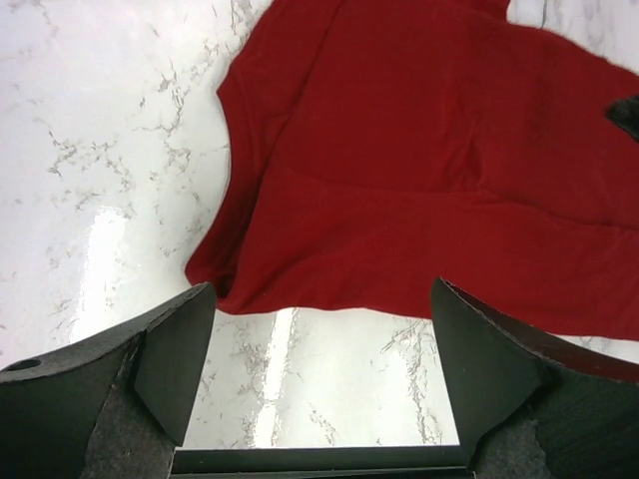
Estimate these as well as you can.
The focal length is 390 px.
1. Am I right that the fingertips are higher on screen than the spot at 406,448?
yes
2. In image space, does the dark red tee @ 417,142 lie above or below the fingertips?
above
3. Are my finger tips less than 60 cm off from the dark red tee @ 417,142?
yes
